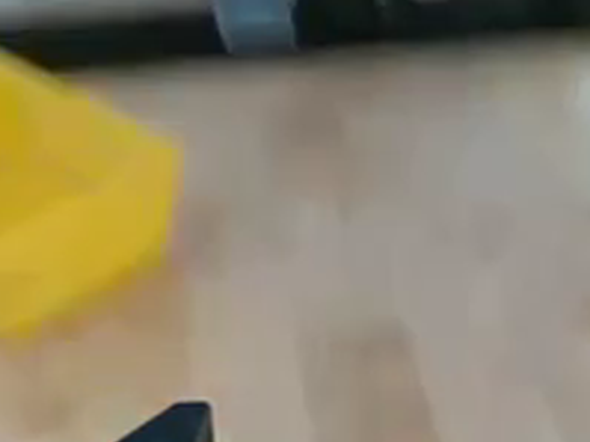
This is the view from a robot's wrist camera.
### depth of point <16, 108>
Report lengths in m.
About 0.532 m

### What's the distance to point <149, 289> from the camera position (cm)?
About 45.1 cm

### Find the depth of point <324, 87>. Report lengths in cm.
About 62.1 cm

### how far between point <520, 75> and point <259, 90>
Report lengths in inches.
About 6.7 in

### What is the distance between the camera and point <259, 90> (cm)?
About 62.1 cm

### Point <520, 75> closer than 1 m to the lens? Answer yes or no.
Yes

